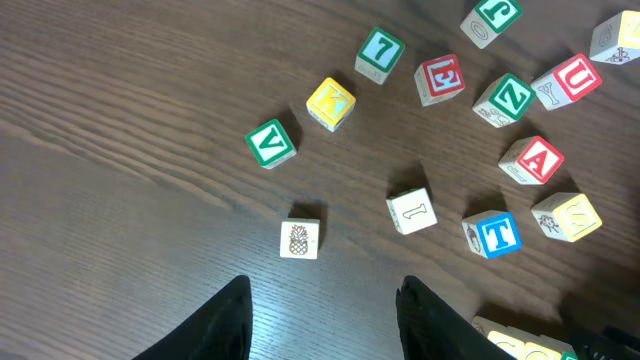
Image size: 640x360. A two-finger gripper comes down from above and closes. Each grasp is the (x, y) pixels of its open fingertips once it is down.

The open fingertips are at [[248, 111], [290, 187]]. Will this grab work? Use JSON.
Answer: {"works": true}

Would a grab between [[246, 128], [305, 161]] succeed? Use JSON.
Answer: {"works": true}

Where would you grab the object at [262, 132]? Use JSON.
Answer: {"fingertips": [[248, 161], [300, 131]]}

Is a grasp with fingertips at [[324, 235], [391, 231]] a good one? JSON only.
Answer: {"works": false, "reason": "finger_hits_object"}

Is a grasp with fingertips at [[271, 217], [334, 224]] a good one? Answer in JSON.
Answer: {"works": true}

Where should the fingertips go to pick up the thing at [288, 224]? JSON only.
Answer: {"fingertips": [[272, 233], [331, 236]]}

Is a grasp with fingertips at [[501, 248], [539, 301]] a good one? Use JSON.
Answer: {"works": false, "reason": "misses"}

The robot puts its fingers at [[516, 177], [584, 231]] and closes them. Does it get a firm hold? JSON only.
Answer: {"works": false, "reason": "blocked"}

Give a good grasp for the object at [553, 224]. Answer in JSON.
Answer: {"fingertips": [[527, 234], [584, 191]]}

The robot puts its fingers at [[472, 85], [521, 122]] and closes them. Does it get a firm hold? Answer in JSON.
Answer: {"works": true}

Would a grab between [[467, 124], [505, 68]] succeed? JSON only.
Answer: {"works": true}

